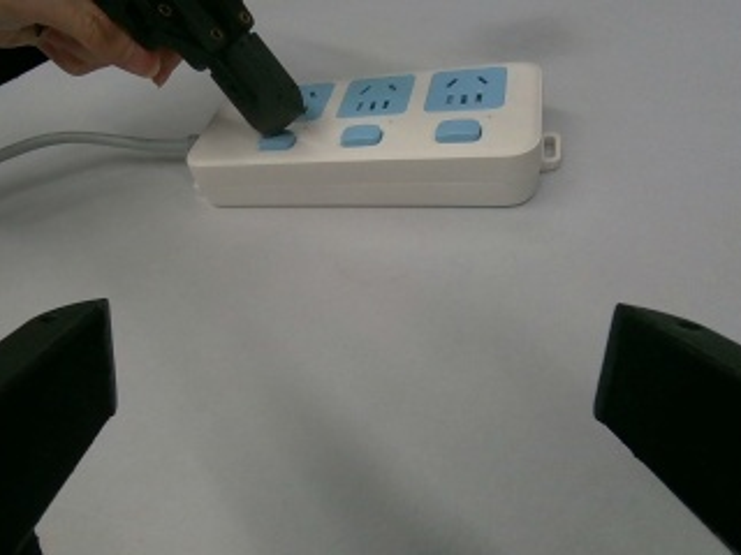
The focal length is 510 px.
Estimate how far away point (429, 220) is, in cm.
22.2
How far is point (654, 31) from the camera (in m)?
0.266
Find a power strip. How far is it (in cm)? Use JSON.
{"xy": [413, 139], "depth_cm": 21.4}
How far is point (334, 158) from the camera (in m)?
0.221
